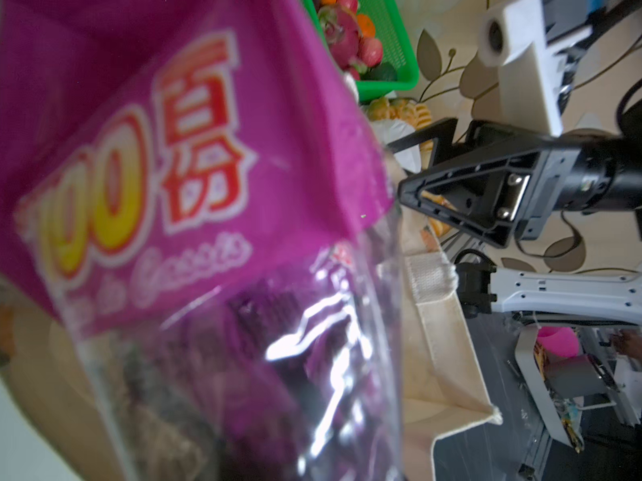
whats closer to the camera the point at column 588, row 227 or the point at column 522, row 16 point at column 522, row 16
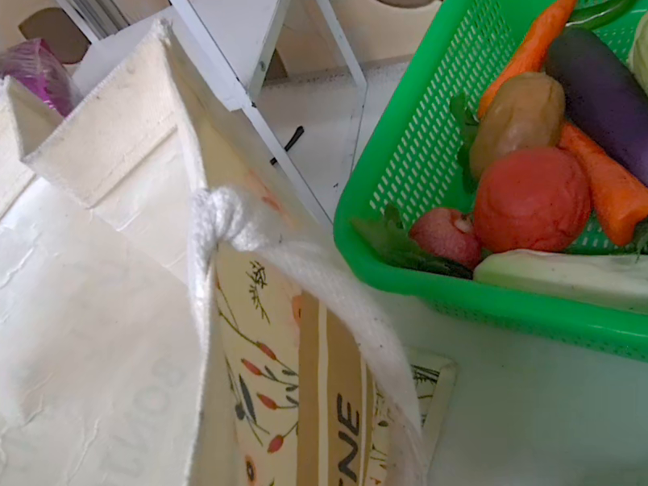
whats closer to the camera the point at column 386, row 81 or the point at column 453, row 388 point at column 453, row 388
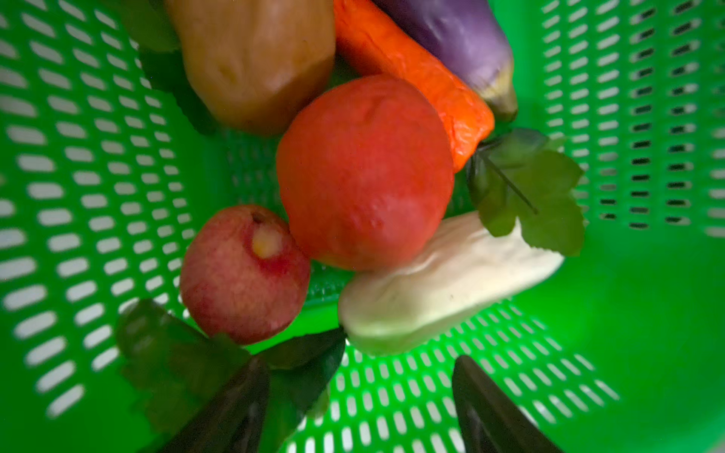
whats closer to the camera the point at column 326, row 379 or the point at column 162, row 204 point at column 326, row 379
